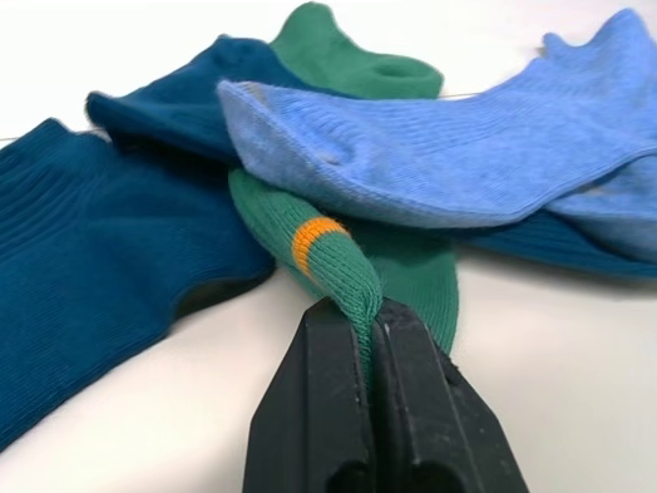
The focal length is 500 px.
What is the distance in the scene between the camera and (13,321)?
0.359 feet

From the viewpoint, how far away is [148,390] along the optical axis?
0.11m

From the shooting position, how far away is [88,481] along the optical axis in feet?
0.31

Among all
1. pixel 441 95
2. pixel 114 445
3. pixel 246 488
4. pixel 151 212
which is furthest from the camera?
pixel 441 95

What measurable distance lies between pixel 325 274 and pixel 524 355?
0.07m

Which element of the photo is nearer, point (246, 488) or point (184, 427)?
point (246, 488)

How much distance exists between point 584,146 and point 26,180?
0.564 feet

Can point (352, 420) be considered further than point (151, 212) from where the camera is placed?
No

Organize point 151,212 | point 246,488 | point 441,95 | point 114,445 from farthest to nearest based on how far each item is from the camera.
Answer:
point 441,95 > point 151,212 > point 114,445 > point 246,488

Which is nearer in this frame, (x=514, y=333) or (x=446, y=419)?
(x=446, y=419)

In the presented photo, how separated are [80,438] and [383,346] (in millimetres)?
70

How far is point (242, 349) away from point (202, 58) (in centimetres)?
12.9

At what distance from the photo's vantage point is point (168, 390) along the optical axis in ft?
0.36

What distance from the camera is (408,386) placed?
0.07 m

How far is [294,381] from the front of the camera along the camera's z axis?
0.07 m

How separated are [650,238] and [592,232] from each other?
0.048 feet

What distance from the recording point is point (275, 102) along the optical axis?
0.14 metres

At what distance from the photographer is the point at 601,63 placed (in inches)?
9.94

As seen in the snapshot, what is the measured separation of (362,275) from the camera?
9.0 cm

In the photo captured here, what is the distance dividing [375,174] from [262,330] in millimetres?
49

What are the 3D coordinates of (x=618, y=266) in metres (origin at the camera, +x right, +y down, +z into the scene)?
(0.082, 0.006, 0.142)

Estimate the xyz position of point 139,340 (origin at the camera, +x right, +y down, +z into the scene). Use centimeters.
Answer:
(-4.4, 2.2, 11.3)

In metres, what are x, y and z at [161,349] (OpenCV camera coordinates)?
(-0.041, 0.025, 0.118)
